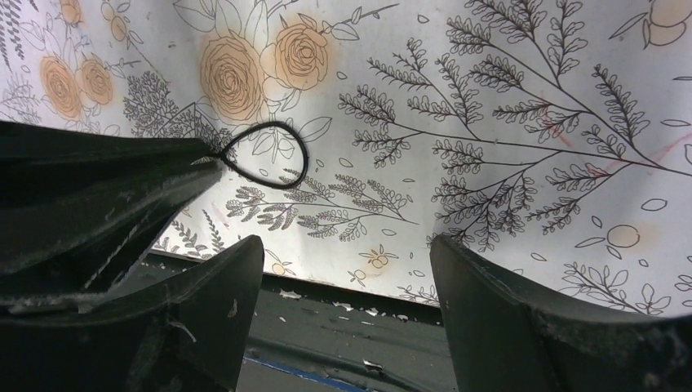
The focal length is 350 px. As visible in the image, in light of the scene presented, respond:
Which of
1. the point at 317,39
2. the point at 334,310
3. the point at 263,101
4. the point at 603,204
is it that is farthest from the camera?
the point at 334,310

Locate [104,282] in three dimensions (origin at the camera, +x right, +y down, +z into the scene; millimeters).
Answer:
(-116, 39, 166)

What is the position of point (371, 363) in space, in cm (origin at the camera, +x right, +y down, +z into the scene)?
(1.2, 9.2, 19.7)

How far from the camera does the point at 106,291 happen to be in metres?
0.17

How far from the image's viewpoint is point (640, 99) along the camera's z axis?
0.10 m

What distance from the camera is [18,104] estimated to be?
0.26 m

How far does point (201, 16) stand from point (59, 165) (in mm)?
88

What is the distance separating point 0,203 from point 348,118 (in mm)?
136

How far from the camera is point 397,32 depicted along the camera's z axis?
0.13 meters

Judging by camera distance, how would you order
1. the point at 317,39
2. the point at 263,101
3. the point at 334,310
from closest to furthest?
the point at 317,39 → the point at 263,101 → the point at 334,310

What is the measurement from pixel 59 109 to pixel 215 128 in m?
0.14

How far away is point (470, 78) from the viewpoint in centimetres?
12.3

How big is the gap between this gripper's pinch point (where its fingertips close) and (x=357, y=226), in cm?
2.0

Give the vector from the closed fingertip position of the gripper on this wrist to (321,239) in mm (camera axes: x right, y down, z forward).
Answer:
(-13, 2, 30)

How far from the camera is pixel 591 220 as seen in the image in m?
0.12

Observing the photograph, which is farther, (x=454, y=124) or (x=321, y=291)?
(x=321, y=291)

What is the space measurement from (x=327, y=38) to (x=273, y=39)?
26 mm

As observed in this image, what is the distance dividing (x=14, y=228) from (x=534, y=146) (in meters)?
0.17

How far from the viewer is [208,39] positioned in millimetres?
165

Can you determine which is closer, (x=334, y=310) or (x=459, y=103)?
(x=459, y=103)

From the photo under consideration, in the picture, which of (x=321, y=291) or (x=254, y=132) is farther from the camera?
(x=321, y=291)

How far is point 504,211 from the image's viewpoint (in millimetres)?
135

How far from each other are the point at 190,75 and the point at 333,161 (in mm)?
88

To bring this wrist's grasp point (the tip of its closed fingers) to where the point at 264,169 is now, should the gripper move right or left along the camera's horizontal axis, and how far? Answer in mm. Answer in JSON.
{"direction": "left", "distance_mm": 42}

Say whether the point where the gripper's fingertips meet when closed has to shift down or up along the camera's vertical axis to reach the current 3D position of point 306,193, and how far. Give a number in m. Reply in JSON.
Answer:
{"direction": "up", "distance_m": 0.022}

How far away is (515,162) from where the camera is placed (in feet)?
0.42

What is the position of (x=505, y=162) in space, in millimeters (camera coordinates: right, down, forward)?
(57, -14, 128)
